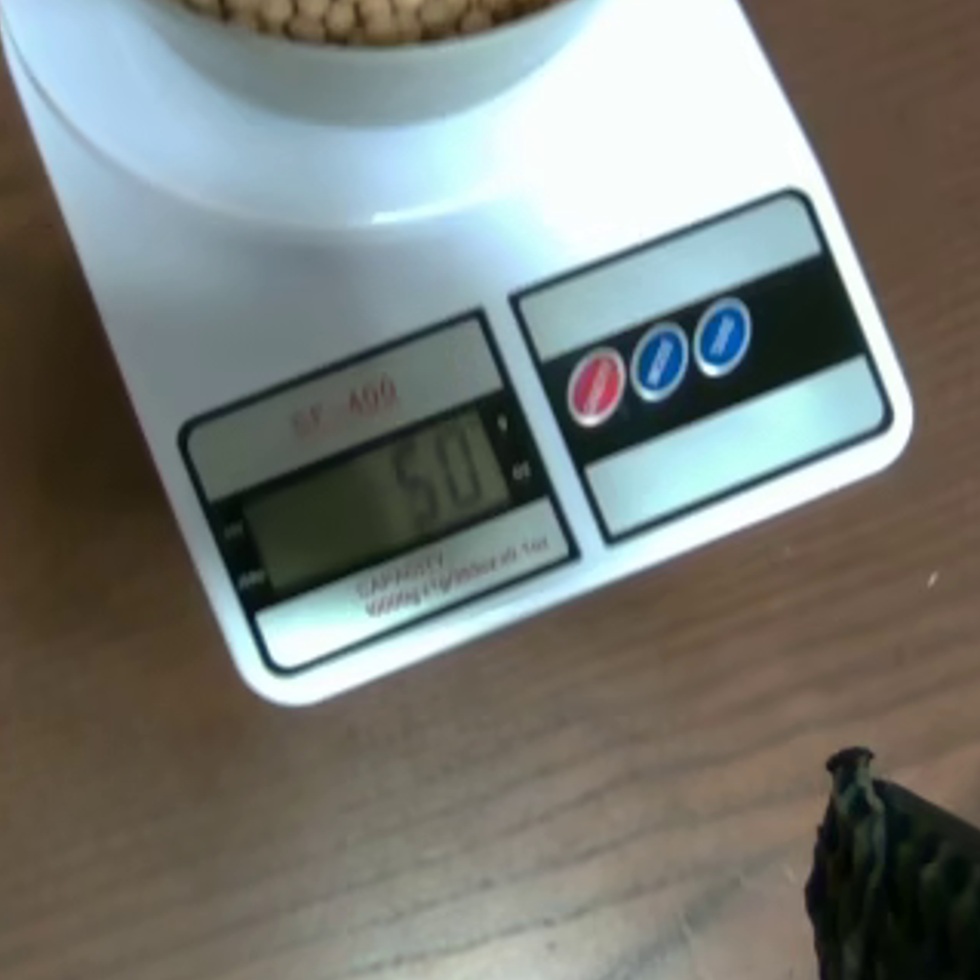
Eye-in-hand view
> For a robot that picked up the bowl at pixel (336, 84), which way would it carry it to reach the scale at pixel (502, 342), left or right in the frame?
Right
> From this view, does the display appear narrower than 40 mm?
Yes
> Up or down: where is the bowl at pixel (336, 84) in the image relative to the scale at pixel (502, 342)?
Up
